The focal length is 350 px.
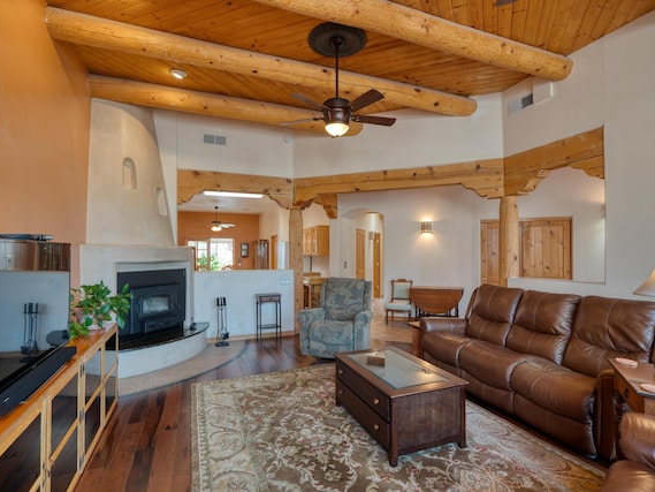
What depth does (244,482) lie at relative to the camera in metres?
2.08

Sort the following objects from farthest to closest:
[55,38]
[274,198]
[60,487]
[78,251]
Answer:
[274,198] > [78,251] > [55,38] > [60,487]

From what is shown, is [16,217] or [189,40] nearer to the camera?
[16,217]

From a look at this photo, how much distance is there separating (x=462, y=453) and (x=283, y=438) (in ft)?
4.02

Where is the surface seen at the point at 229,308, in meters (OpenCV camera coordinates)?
(-1.49, 0.96, 5.51)

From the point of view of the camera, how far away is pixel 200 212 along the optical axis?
35.9 feet

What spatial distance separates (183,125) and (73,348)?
4.08m

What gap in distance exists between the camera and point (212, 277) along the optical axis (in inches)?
215

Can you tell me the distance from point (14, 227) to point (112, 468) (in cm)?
175

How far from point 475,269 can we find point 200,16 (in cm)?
557

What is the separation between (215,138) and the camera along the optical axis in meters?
5.53

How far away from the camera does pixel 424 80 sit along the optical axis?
4.28 meters

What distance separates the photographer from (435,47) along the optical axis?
123 inches

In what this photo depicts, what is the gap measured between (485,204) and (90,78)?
6.05 meters

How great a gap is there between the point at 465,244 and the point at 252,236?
23.3 feet

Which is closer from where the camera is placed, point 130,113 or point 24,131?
point 24,131

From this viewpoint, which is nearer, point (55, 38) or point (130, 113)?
point (55, 38)

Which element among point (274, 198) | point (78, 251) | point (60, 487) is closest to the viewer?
point (60, 487)

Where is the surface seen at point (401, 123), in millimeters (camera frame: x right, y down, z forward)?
(1106, -1816, 5231)

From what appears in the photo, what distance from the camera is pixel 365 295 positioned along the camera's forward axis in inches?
185

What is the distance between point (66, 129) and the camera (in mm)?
3488

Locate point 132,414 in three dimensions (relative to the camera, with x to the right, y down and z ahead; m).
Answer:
(-1.61, 1.39, 3.01)

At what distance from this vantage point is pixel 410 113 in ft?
16.9
